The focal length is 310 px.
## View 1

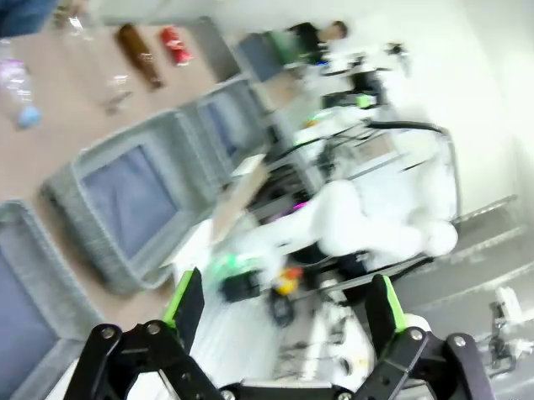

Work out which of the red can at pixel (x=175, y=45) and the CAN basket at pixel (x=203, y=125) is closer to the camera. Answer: CAN basket
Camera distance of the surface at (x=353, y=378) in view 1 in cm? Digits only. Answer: 112.3
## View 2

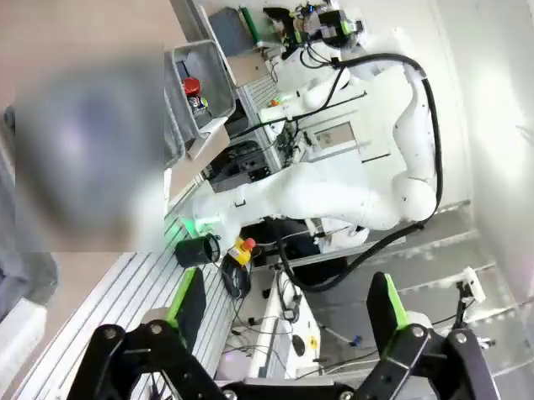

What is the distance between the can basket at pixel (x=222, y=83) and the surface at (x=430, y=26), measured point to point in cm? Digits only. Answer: 292.2
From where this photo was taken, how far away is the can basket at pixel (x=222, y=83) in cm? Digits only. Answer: 85.5
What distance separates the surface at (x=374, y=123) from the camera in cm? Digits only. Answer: 308.4
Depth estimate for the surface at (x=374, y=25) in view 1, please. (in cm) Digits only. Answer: 262.3
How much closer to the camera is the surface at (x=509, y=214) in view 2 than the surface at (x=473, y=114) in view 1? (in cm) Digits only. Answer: 39.5
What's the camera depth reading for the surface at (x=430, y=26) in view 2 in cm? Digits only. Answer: 254.1
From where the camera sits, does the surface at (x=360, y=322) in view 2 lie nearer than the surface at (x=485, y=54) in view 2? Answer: no
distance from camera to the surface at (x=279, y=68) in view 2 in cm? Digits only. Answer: 258.2
